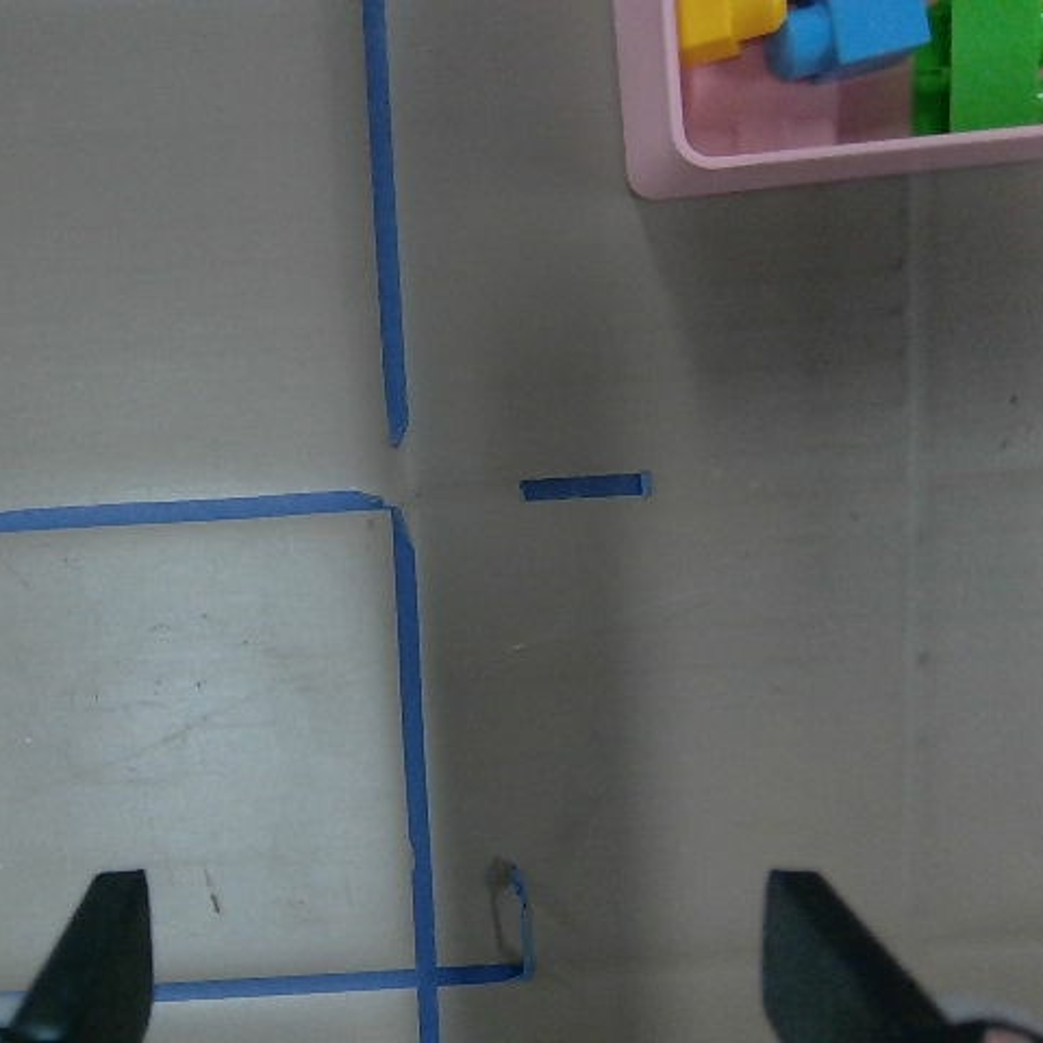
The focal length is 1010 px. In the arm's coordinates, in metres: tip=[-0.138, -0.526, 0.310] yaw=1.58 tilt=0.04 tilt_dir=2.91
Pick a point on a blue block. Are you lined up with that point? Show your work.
Blue block: at (826, 38)
Going straight down, the gripper lands at: (411, 598)
Gap right in the image ~ 0.176 m
Gap up in the image ~ 0.237 m
Image right, in the arm's axes = (cos(yaw), sin(yaw)) = (cos(1.58), sin(1.58)) = (-0.009, 1.000)
Image up, in the arm's axes = (-sin(yaw), cos(yaw)) = (-1.000, -0.009)
Move = gap right * image right + gap up * image up = 0.176 * (-0.009, 1.000) + 0.237 * (-1.000, -0.009) = (-0.239, 0.174) m
New position = tip + move = (-0.138, -0.526) + (-0.239, 0.174) = (-0.377, -0.352) m
Length of the move = sqrt((-0.239)**2 + 0.174**2) = 0.296 m
Lined up (within 0.02 m)? 0.296 >= 0.02, so no
